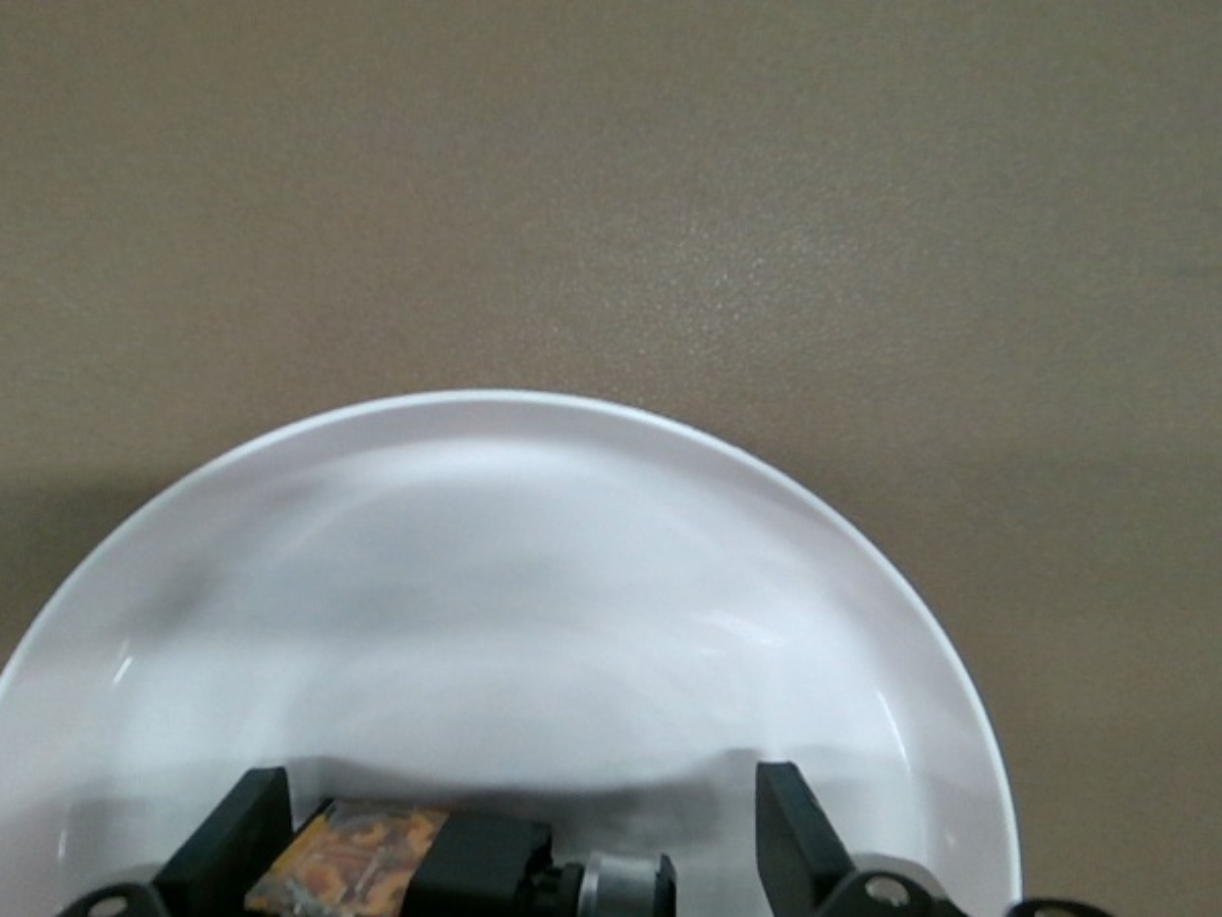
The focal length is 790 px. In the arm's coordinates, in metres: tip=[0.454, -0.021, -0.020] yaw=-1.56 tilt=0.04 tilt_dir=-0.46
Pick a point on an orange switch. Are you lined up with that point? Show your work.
Orange switch: at (453, 889)
Spot straight below the gripper: (522, 779)
Gap right in the image: about -0.009 m
Gap up in the image: about 0.004 m
Image right, in the arm's axes = (cos(yaw), sin(yaw)) = (cos(-1.56), sin(-1.56)) = (0.011, -1.000)
Image up, in the arm's axes = (-sin(yaw), cos(yaw)) = (1.000, 0.011)
Move = gap right * image right + gap up * image up = -0.009 * (0.011, -1.000) + 0.004 * (1.000, 0.011) = (0.004, 0.009) m
Goal = tip + move = (0.454, -0.021) + (0.004, 0.009) = (0.458, -0.012) m
Distance to move = sqrt(0.004^2 + 0.009^2) = 0.010 m
Lined up (within 0.02 m)? 0.010 < 0.02, so yes
